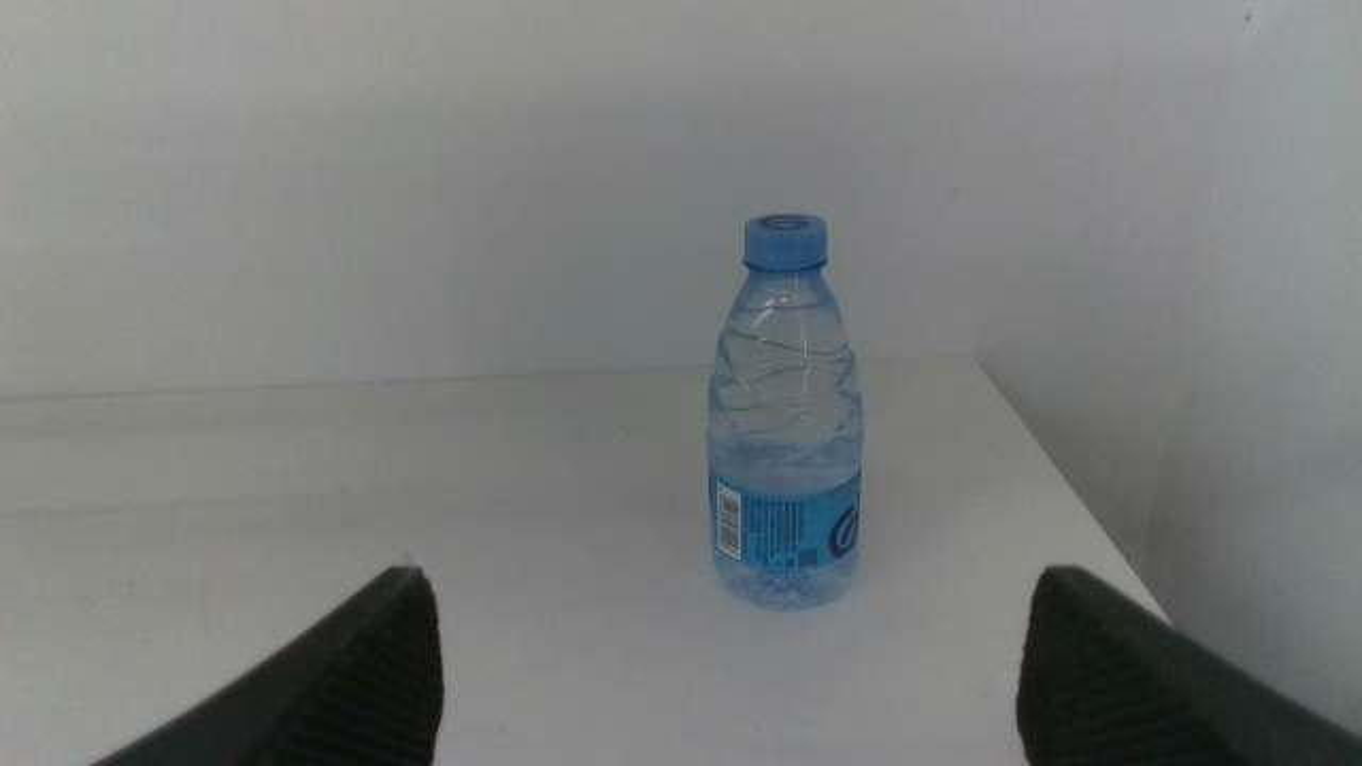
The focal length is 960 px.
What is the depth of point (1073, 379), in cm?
66.9
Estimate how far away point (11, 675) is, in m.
0.39
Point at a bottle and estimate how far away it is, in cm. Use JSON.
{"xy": [788, 435], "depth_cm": 39.0}
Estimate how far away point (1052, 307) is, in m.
0.65
